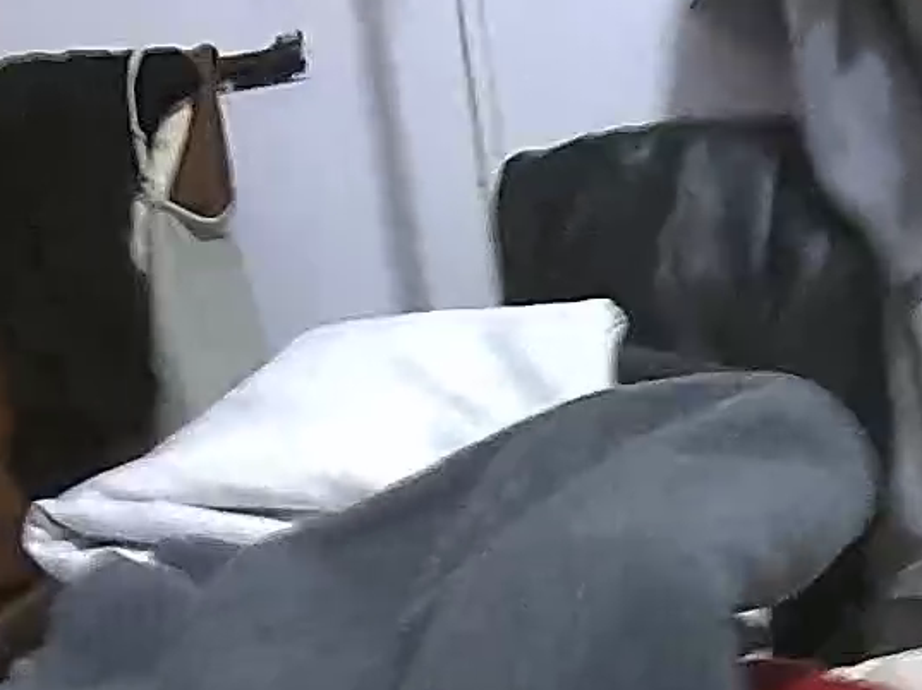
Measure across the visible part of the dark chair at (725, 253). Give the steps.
True size ≈ 36.7 cm
Opposite edges: (505, 166), (885, 317)
Apparent size = sqrt((885 - 505)^2 + (317 - 166)^2) = 409 px
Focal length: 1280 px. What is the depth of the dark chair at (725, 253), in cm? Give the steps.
Distance = focal length * true size / apparent size = 1280 * 36.7 / 409 = 114.9 cm
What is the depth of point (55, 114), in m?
1.111
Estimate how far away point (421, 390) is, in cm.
47.1
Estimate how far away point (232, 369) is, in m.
1.164
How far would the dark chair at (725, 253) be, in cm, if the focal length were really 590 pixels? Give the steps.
Distance = focal length * true size / apparent size = 590 * 36.7 / 409 = 52.9 cm
